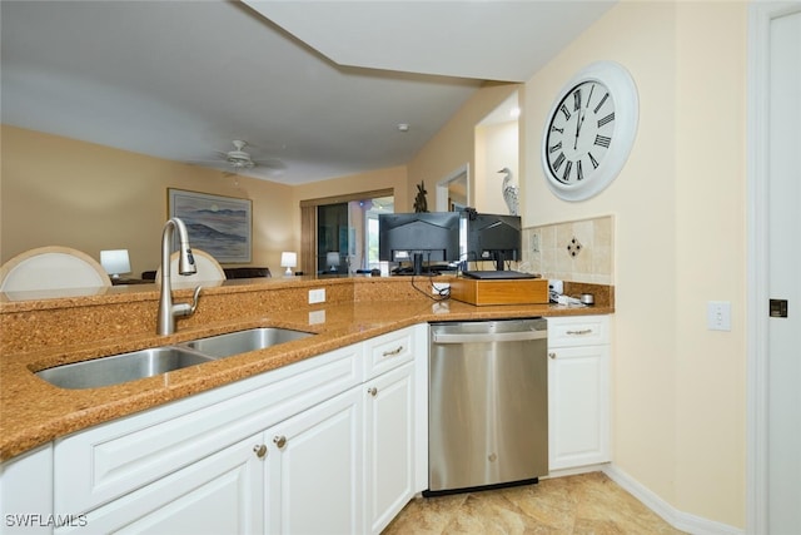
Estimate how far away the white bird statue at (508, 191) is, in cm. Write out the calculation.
Edge pixels: (505, 166), (514, 215)
Physical span ≈ 39.3 cm
Span in the image = √((514 - 505)² + (215 - 166)²) = 50 px
Focal length ≈ 340 px
Depth = focal length × physical span / span in the image = 340 × 39.3 / 50 = 267.2 cm
